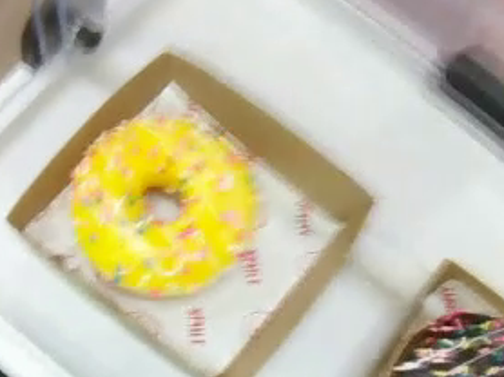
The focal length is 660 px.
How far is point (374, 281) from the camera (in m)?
0.350
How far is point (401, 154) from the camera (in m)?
0.371
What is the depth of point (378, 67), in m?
0.385
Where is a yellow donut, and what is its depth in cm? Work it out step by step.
Location: (155, 258)
Endpoints: (73, 207), (256, 207)
Size in pixels = 256 - 73 = 183 px
Actual size ≈ 8.9 cm
Distance from the camera = focal length · actual size / size in pixels = 660 · 8.9 / 183 = 32.1 cm
